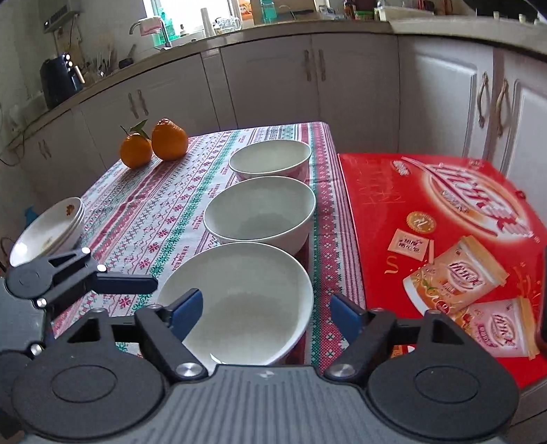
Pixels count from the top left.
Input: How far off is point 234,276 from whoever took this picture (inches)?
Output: 7.2
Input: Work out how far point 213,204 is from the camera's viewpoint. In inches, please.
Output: 10.6
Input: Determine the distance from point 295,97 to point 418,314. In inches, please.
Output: 41.4
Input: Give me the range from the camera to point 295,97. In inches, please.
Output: 41.1
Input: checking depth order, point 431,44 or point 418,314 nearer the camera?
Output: point 418,314
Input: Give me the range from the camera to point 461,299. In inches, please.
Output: 7.9
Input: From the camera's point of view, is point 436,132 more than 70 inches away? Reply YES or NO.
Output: NO
